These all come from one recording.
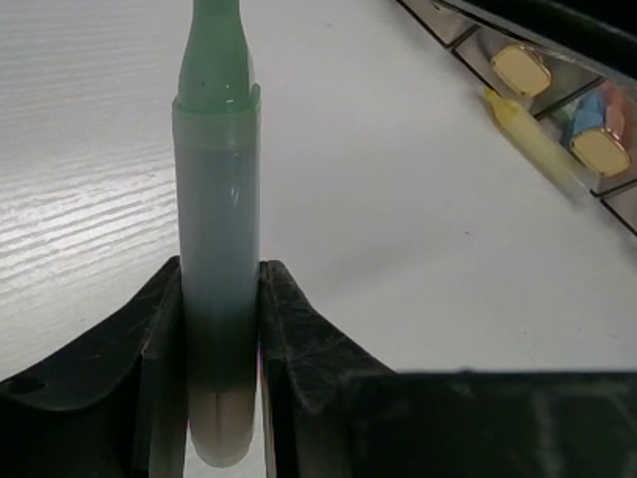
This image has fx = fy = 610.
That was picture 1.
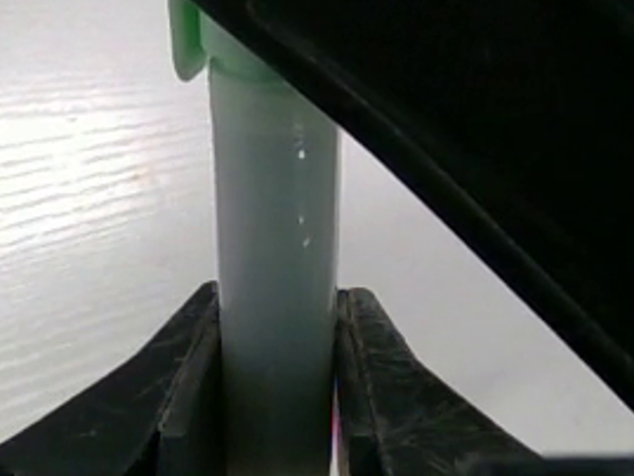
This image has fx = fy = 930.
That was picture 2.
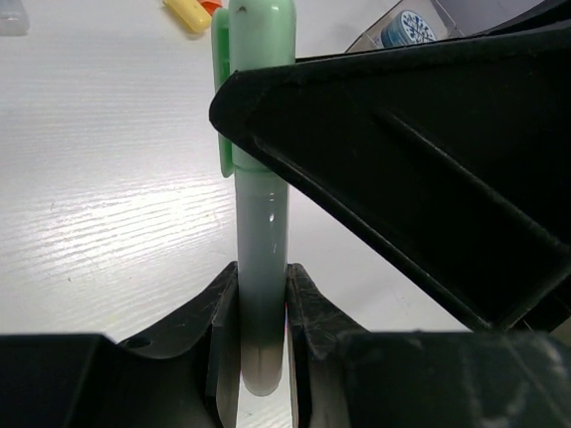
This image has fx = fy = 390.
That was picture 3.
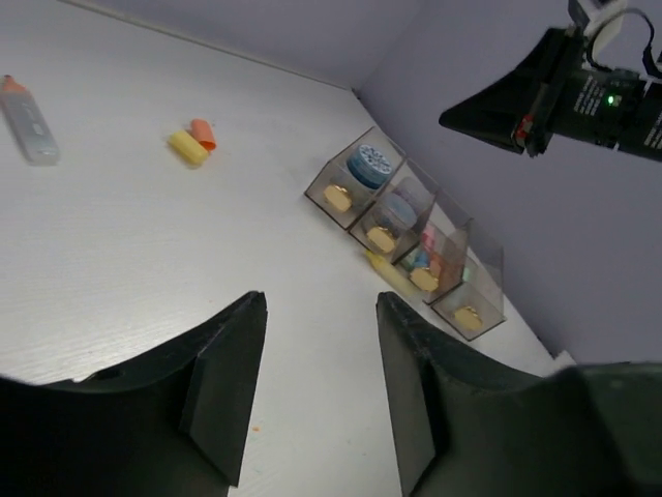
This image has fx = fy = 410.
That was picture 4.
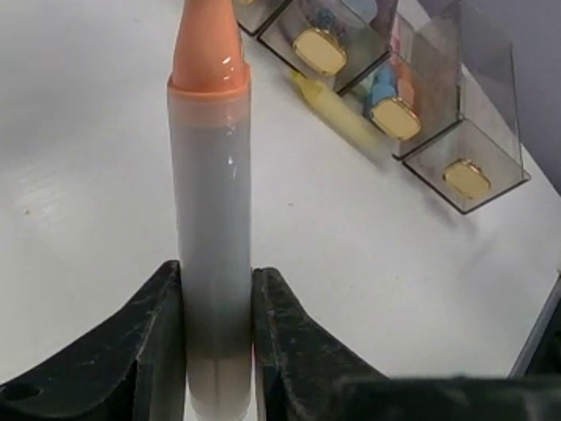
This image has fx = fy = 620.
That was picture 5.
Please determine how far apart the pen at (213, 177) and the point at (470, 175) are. Approximately 41.8 cm
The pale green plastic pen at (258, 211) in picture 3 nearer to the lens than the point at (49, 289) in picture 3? Yep
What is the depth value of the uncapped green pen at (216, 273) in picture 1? Approximately 10.3 cm
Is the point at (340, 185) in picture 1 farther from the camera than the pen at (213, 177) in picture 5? Yep
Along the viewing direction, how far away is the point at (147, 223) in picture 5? Approximately 31.7 cm
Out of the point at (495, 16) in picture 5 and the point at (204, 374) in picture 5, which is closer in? The point at (204, 374) in picture 5
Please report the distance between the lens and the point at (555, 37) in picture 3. Approximately 7.4 cm
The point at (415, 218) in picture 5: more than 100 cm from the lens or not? Nope
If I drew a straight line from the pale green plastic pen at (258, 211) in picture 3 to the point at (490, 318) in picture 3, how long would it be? Approximately 5.7 cm
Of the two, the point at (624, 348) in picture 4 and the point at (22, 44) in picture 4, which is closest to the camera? The point at (22, 44) in picture 4
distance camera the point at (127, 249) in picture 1 Approximately 25.3 cm
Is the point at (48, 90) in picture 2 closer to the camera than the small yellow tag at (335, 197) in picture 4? Yep
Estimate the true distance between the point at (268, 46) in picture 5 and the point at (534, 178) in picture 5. Approximately 37.1 cm
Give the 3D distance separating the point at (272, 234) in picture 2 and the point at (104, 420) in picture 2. Approximately 2.6 cm
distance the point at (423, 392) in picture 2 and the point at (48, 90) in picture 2 Approximately 22.4 cm
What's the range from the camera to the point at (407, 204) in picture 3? Approximately 8.3 cm
